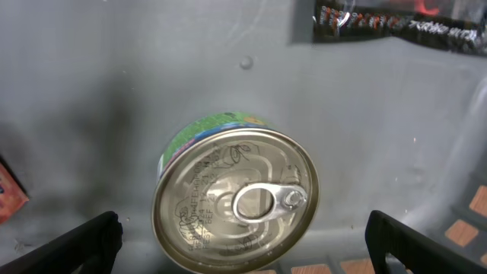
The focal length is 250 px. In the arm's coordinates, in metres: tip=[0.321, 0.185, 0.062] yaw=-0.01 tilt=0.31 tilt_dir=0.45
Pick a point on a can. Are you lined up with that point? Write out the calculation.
Can: at (237, 194)
Going straight down, the gripper lands at: (233, 205)
Error right in the picture ≈ 0.002 m
Error up in the picture ≈ 0.005 m
Picture right, in the arm's axes = (cos(yaw), sin(yaw)) = (cos(-0.01), sin(-0.01)) = (1.000, -0.010)
Picture up, in the arm's axes = (-sin(yaw), cos(yaw)) = (0.010, 1.000)
Move = error right * picture right + error up * picture up = 0.002 * (1.000, -0.010) + 0.005 * (0.010, 1.000) = (0.002, 0.005) m
Target = tip + move = (0.321, 0.185) + (0.002, 0.005) = (0.323, 0.190) m
Distance to move = sqrt(0.002^2 + 0.005^2) = 0.005 m
Lined up (within 0.02 m)? 0.005 < 0.02, so yes
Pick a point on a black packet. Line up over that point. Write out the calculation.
Black packet: at (345, 23)
Going straight down, the gripper lands at: (233, 205)
Error right in the picture ≈ 0.060 m
Error up in the picture ≈ 0.078 m
Picture right, in the arm's axes = (cos(yaw), sin(yaw)) = (cos(-0.01), sin(-0.01)) = (1.000, -0.010)
Picture up, in the arm's axes = (-sin(yaw), cos(yaw)) = (0.010, 1.000)
Move = error right * picture right + error up * picture up = 0.060 * (1.000, -0.010) + 0.078 * (0.010, 1.000) = (0.061, 0.077) m
Target = tip + move = (0.321, 0.185) + (0.061, 0.077) = (0.382, 0.262) m
Distance to move = sqrt(0.061^2 + 0.077^2) = 0.098 m
Lined up before moving (within 0.02 m)? 0.098 >= 0.02, so no
